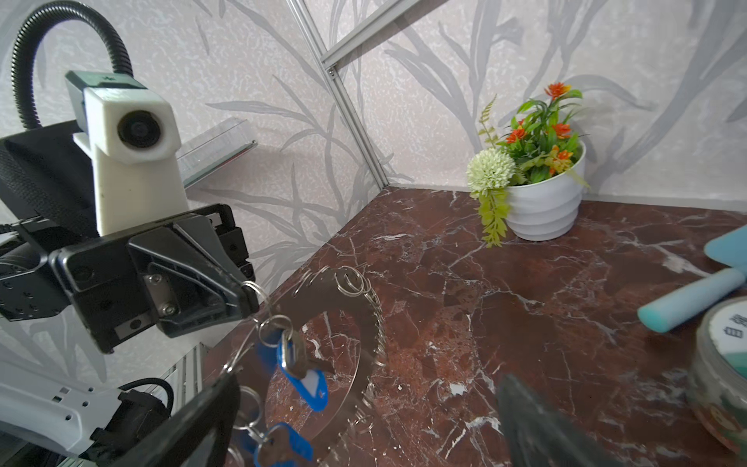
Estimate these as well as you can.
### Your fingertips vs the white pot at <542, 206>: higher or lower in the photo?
lower

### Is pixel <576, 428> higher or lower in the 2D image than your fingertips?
lower

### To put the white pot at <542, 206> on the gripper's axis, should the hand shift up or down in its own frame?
down

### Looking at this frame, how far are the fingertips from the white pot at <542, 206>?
38.8 centimetres

